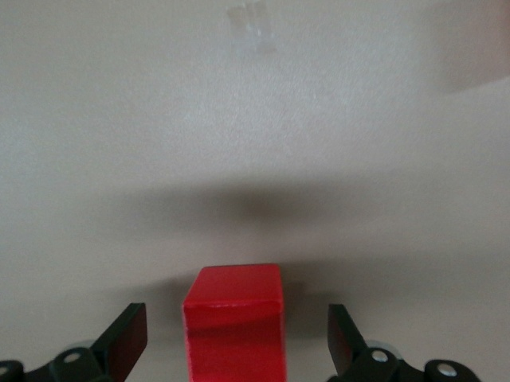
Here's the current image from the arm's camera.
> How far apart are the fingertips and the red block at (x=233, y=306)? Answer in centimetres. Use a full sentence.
From the fingertips, the distance to the red block at (x=233, y=306) comes to 2.0 centimetres.
